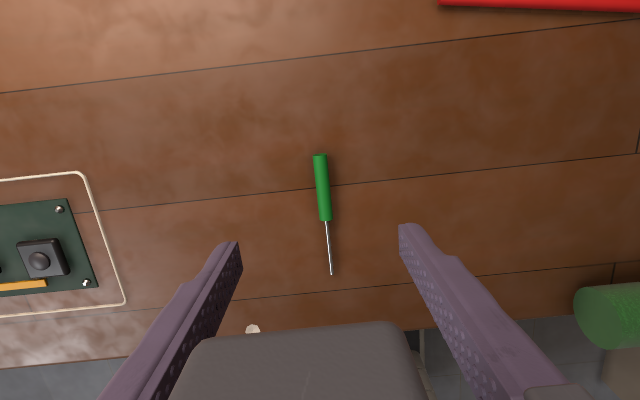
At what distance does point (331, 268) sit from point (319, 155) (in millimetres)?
141

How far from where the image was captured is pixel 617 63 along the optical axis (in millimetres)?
340

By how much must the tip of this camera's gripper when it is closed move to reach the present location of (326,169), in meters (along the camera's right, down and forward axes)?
(0.008, -0.058, 0.191)

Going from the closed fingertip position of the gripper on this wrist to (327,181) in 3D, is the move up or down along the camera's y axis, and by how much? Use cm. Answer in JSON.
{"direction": "up", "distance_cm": 4.5}

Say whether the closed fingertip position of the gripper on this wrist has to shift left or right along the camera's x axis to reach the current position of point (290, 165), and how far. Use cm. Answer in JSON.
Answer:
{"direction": "left", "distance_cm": 3.3}

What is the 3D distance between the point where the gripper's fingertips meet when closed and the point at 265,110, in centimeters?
22.8

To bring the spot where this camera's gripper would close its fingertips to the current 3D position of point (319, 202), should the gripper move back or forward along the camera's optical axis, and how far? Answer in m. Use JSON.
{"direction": "forward", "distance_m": 0.203}

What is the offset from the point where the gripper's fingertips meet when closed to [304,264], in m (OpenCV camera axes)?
(-0.019, 0.057, 0.242)

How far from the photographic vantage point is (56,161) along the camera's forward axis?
36.6 cm

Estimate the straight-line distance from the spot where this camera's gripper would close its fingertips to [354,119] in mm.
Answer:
222

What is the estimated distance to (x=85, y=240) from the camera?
0.396 metres

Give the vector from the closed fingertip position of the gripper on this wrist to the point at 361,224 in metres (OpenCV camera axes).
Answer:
(0.051, 0.005, 0.226)

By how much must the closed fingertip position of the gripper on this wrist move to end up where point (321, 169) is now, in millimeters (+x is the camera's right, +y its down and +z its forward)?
(2, -58, 189)

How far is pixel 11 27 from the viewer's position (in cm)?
32.4

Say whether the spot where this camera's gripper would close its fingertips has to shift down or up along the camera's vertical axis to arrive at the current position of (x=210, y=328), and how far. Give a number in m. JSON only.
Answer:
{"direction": "down", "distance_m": 0.023}

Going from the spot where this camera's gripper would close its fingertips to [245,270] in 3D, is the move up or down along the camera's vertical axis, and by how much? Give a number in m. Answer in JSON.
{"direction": "down", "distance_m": 0.065}

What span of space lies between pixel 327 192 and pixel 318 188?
0.036 feet

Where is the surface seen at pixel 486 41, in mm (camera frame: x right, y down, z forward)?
(171, -162, 333)

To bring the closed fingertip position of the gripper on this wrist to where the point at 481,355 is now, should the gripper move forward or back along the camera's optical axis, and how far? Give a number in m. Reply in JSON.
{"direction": "back", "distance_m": 0.086}
